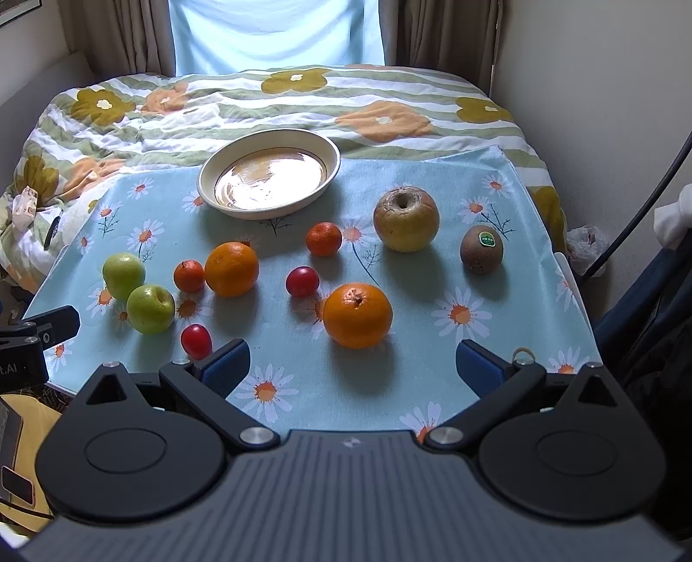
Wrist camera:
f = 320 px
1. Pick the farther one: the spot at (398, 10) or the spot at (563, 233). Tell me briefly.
Farther: the spot at (398, 10)
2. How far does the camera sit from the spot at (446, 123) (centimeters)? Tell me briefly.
91.5 cm, roughly.
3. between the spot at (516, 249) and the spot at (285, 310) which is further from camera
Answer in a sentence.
My answer is the spot at (516, 249).
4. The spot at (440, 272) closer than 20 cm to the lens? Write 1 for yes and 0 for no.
0
